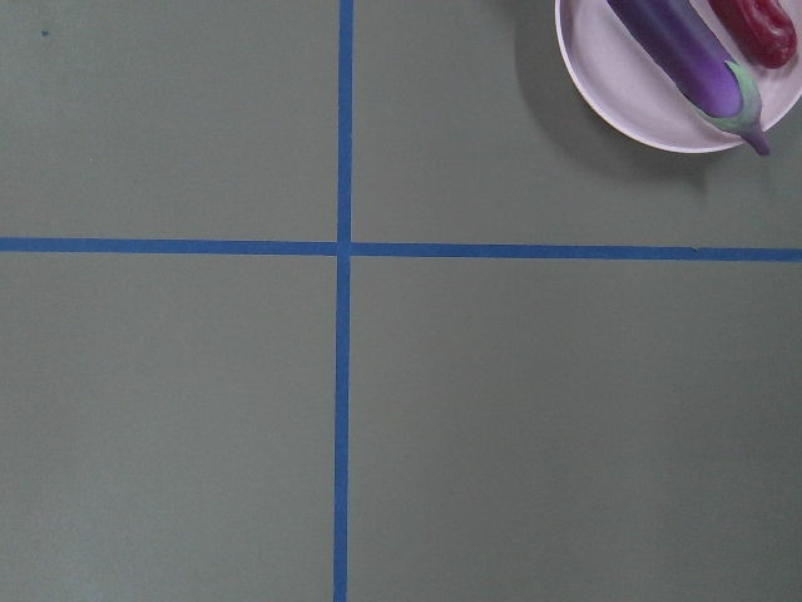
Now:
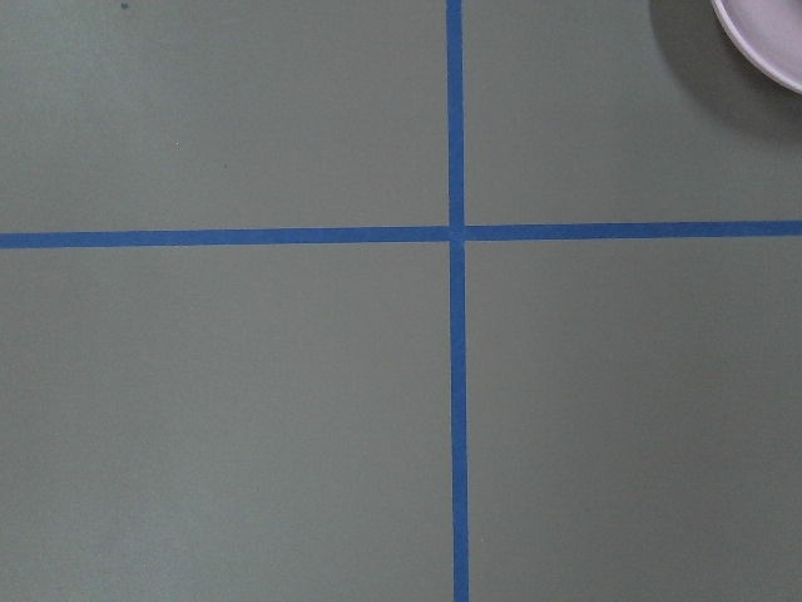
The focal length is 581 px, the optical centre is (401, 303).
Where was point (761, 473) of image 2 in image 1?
[602, 463]
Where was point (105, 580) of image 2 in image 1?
[14, 558]
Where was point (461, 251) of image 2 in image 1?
[347, 264]
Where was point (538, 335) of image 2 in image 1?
[413, 340]
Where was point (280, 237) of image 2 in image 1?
[183, 248]
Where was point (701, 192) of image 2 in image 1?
[555, 220]
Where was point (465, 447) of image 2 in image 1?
[347, 438]
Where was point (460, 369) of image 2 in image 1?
[344, 369]
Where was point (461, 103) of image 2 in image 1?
[350, 134]
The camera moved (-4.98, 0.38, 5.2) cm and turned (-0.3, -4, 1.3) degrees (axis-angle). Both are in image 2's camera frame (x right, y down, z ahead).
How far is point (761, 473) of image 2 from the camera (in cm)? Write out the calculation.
In image 1: (602, 463)
Lens distortion: small
Without the rotation = (602, 463) rotated by (0.3, 4, -1.3) degrees = (652, 459)
Parallax in x = 652 − 761 = -109 px
Pixels from centre = 652 − 401 = 251 px
Depth = (focal length × move right − pixels from centre × move ahead) ÷ parallax = (581 × (-4.98) − 251 × 5.2) ÷ (-109) = (-2893.38 − 1305.2) ÷ (-109) = -4198.58 ÷ (-109) = 38.5 cm
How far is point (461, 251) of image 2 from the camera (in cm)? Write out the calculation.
In image 1: (347, 264)
Lens distortion: small
Without the rotation = (347, 264) rotated by (0.3, 4, -1.3) degrees = (387, 262)
Parallax in x = 387 − 461 = -74 px
Pixels from centre = 387 − 401 = -14 px
Depth = (focal length × move right − pixels from centre × move ahead) ÷ parallax = (581 × (-4.98) − (-14) × 5.2) ÷ (-74) = (-2893.38 − (-72.8)) ÷ (-74) = -2820.58 ÷ (-74) = 38.1 cm
